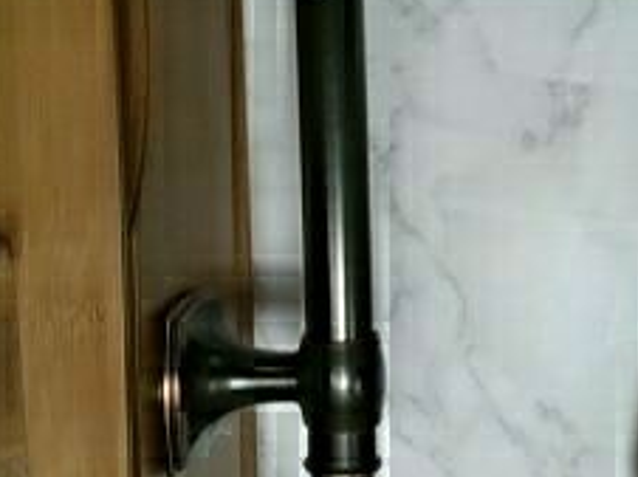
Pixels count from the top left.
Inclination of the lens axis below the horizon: 77 deg
